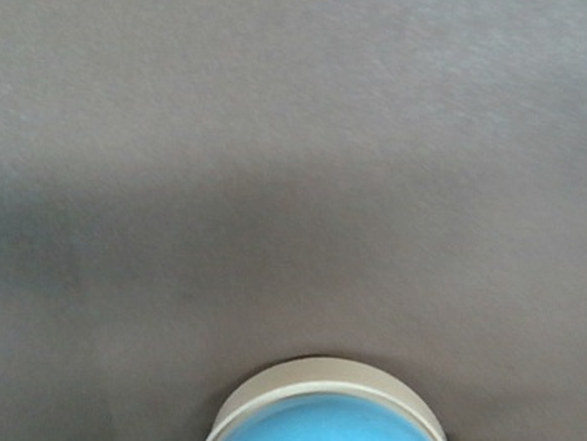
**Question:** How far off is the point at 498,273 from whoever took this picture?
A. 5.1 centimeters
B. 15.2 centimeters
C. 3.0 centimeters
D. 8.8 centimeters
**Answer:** B

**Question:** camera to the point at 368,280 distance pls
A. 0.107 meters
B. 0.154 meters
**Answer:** B

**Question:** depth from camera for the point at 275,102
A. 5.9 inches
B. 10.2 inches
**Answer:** A

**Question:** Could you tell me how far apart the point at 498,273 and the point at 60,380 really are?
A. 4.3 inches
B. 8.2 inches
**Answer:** A

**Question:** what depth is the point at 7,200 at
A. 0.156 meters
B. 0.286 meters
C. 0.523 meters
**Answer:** A

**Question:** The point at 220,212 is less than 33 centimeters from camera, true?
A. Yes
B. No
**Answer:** A

